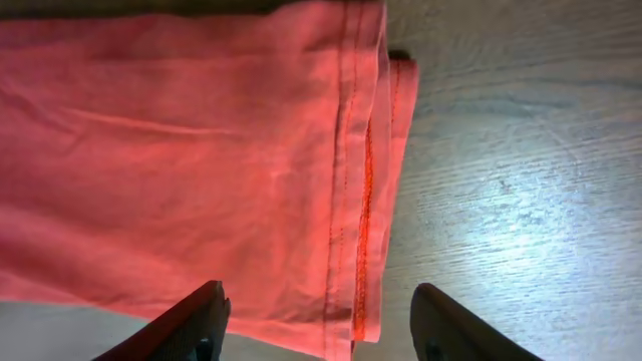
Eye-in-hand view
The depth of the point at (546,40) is 14 cm.
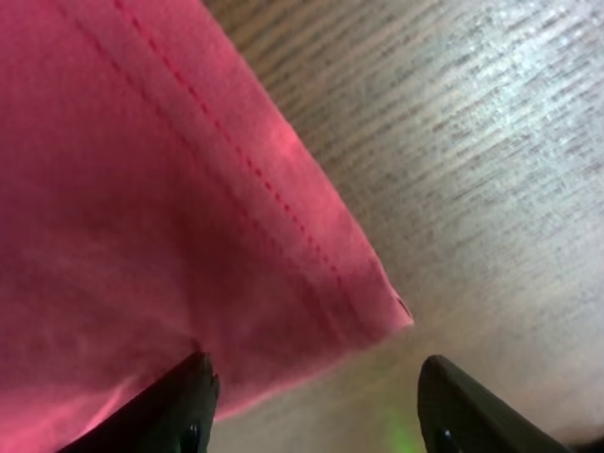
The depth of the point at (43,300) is 8 cm.
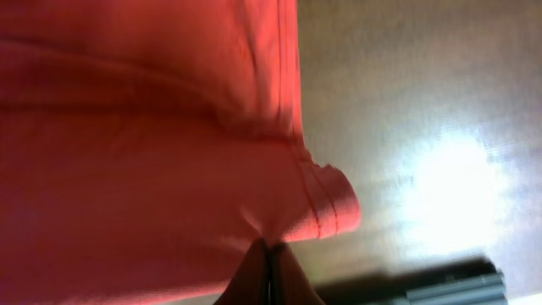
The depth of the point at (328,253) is 32 cm.
